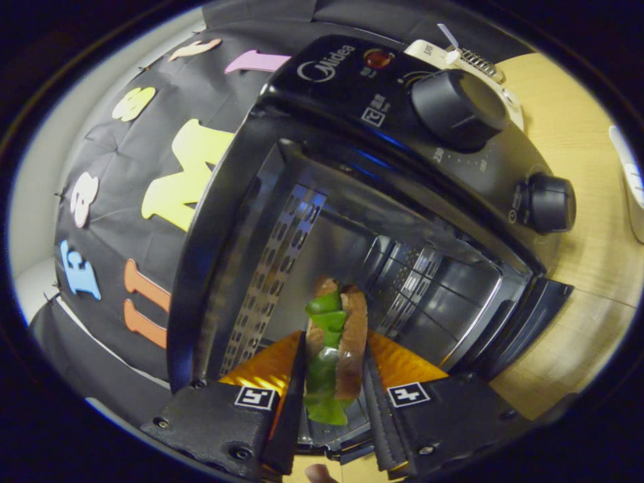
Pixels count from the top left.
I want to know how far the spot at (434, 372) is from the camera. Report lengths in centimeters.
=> 7.4 centimetres
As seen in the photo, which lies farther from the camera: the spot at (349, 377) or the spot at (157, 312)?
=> The spot at (157, 312)
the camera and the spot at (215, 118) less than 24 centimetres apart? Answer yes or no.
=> No
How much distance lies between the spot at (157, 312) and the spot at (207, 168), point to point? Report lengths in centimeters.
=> 50.1 centimetres
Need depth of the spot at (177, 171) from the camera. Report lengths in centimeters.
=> 48.2 centimetres
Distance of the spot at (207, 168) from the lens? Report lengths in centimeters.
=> 48.7 centimetres
